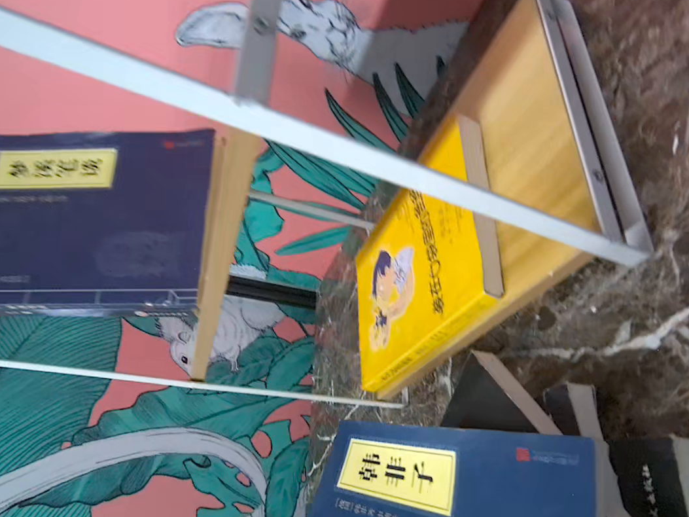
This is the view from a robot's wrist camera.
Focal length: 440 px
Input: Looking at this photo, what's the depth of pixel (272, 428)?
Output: about 82.4cm
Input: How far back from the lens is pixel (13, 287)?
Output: about 33.2cm
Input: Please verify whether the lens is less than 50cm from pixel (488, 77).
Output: yes
